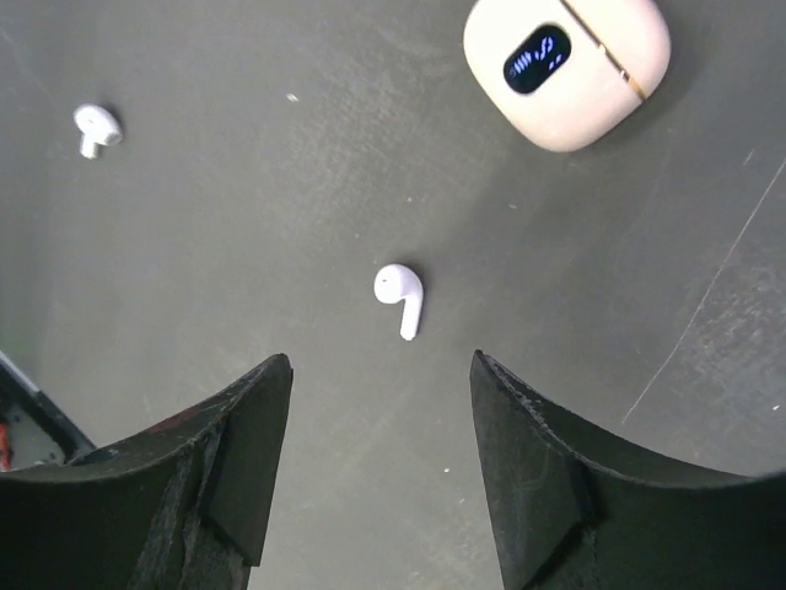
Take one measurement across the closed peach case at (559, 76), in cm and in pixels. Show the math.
Actual span ~ 5.0 cm
Endpoints: (474, 76), (663, 76)
Apparent span = 663 - 474 = 189 px
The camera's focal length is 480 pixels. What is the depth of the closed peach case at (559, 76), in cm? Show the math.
Depth = focal length * actual span / apparent span = 480 * 5.0 / 189 = 12.7 cm
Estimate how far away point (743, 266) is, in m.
0.143
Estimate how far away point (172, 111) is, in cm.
21.8
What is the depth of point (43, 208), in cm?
28.1
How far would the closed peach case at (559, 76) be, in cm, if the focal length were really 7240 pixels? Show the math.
Depth = focal length * actual span / apparent span = 7240 * 5.0 / 189 = 191.5 cm
